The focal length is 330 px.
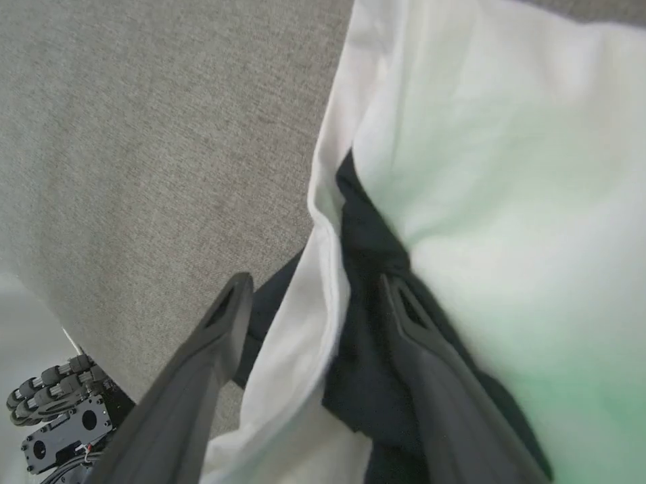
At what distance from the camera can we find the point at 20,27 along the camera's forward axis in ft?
0.634

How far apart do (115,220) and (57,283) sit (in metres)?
0.064

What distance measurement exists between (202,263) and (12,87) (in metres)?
0.180

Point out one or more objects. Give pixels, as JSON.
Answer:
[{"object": "black fabric", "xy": [366, 242]}]

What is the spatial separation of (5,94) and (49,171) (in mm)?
71

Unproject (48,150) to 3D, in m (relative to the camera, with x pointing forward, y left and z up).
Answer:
(0.181, 0.156, 0.052)

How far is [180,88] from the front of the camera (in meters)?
0.149

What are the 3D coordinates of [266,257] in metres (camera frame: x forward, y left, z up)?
(0.136, 0.023, -0.006)

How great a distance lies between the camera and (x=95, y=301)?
0.174 m

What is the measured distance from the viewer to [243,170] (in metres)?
0.139

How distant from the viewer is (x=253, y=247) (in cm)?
13.8

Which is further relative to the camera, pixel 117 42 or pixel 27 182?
pixel 27 182

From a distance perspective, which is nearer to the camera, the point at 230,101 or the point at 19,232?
the point at 230,101

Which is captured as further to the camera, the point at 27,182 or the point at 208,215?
the point at 27,182

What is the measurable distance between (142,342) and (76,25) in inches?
6.92

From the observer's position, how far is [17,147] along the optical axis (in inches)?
7.55

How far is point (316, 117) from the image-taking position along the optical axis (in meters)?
0.129

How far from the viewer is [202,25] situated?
0.147 metres
